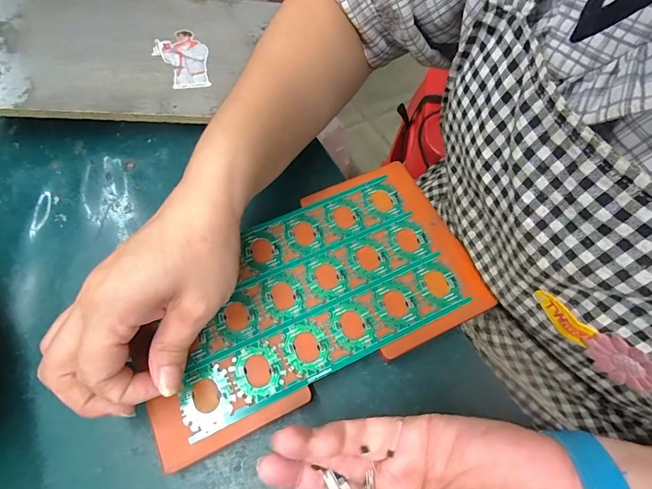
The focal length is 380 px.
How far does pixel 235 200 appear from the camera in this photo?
0.218 m

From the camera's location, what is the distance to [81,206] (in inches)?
12.41

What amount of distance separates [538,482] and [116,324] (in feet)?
0.653

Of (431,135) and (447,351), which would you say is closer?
(447,351)

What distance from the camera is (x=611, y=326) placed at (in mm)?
191

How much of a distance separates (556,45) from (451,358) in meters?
0.194

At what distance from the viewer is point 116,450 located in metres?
0.236

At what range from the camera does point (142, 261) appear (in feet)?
0.615

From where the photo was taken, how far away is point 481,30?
0.217 meters

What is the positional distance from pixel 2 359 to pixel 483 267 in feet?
1.102

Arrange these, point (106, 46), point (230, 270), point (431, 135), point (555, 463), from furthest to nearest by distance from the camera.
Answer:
1. point (431, 135)
2. point (106, 46)
3. point (230, 270)
4. point (555, 463)

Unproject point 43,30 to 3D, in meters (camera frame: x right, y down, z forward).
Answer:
(-0.276, -0.209, 0.371)

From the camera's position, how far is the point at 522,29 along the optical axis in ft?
0.635

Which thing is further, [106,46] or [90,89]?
[106,46]

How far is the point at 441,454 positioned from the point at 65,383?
0.193m

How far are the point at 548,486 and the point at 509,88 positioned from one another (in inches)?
7.44

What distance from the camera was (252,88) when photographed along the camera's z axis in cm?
24.7

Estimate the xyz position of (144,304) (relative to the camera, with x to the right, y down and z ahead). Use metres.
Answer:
(-0.089, 0.030, 0.186)

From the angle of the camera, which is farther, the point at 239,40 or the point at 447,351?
the point at 239,40

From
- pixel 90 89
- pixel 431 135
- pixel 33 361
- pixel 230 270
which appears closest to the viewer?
pixel 230 270

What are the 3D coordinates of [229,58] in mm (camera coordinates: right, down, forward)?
(-98, -188, 384)

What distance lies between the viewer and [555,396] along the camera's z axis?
27.8 centimetres

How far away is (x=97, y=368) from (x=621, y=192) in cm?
25.2
